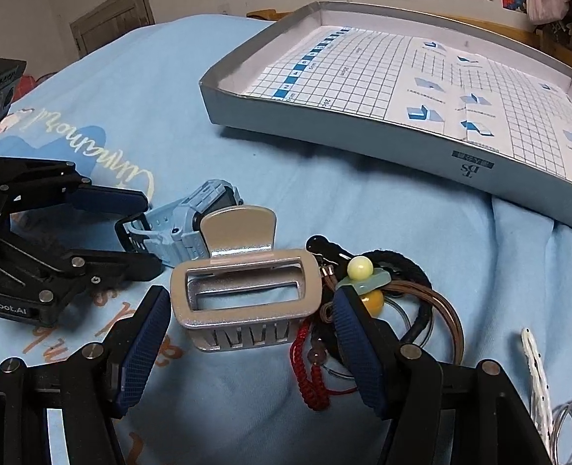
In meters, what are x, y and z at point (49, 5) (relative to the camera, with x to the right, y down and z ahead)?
(-1.743, -1.721, 1.250)

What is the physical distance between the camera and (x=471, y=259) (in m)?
0.130

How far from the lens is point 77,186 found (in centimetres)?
15.4

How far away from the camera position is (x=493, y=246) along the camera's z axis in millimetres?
133

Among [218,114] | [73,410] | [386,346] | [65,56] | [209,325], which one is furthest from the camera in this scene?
[65,56]

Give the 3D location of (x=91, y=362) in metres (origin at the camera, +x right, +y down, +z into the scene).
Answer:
(-0.050, 0.036, 0.063)

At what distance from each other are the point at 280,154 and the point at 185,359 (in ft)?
0.466

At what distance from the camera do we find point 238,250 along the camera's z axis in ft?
0.410

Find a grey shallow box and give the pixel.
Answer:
(468, 166)

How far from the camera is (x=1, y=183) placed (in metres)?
0.107

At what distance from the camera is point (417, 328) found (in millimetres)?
109

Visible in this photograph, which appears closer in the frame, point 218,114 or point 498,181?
point 498,181

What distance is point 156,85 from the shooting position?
254 mm

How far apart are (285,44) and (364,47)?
8.4 cm

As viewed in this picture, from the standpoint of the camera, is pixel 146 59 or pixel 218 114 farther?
pixel 146 59

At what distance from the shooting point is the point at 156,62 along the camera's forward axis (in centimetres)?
26.7

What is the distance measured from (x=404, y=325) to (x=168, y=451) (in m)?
0.108

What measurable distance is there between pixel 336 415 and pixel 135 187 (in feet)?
0.611
